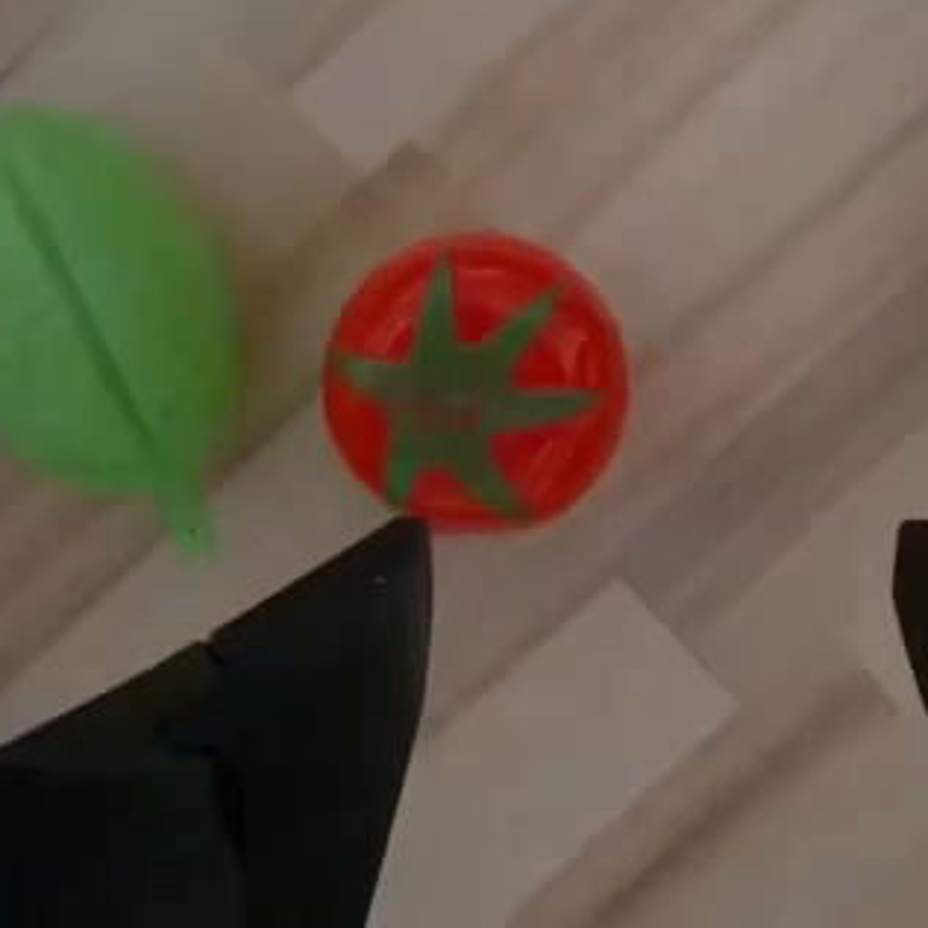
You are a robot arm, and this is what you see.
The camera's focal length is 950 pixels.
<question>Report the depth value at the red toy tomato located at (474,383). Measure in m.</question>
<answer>About 0.154 m</answer>
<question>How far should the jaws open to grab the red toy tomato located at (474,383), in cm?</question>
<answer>About 5.1 cm</answer>
